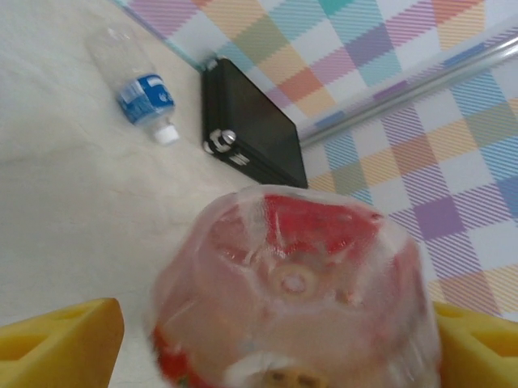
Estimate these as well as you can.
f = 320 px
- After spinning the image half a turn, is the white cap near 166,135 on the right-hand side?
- Yes
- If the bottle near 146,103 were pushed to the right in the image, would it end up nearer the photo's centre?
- Yes
